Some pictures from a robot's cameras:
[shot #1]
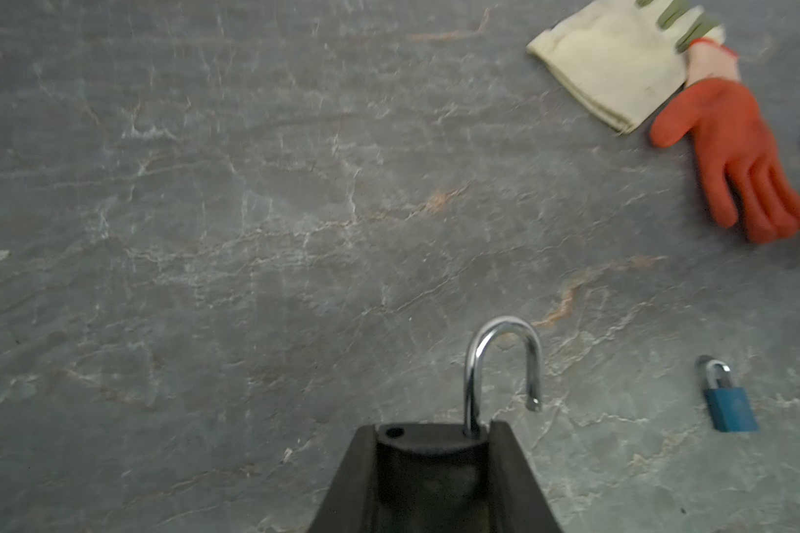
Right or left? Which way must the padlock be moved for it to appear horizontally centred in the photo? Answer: left
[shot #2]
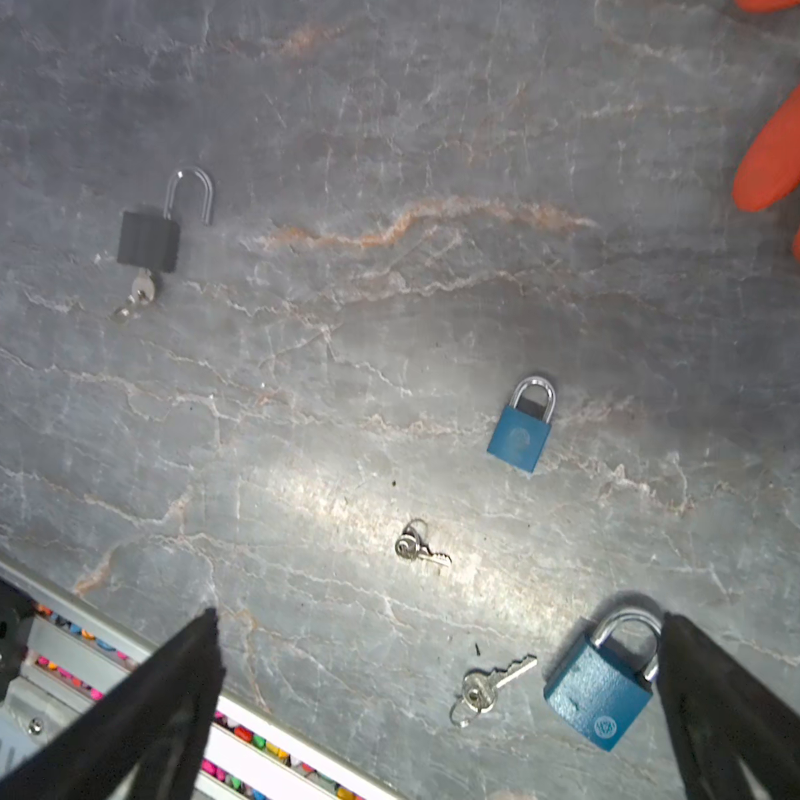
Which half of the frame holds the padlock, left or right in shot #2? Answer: right
